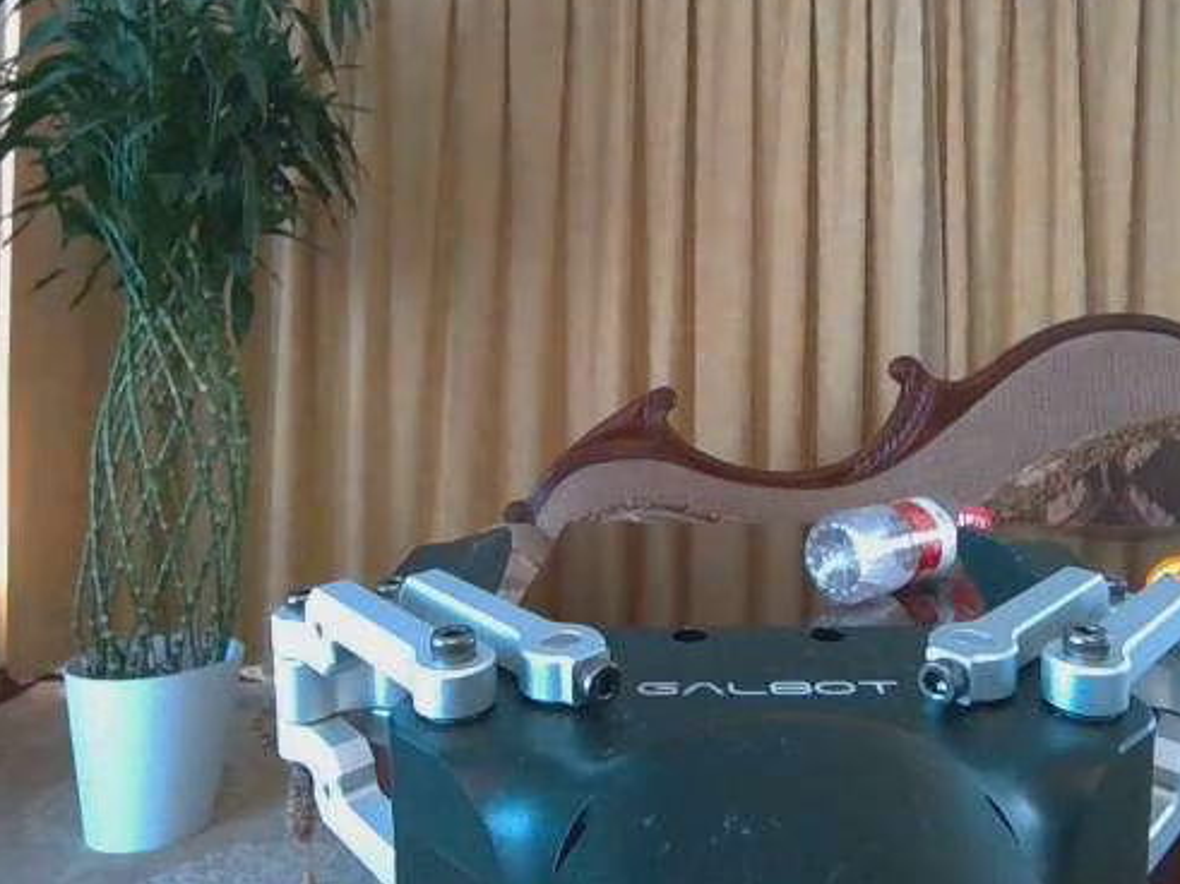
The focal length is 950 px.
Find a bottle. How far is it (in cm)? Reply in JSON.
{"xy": [863, 553], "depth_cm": 65.2}
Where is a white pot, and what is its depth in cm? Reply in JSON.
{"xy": [147, 736], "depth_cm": 179.5}
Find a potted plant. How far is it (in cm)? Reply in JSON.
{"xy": [169, 109], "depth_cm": 180.4}
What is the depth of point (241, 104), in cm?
189.1
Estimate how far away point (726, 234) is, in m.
2.645
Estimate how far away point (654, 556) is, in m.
0.799
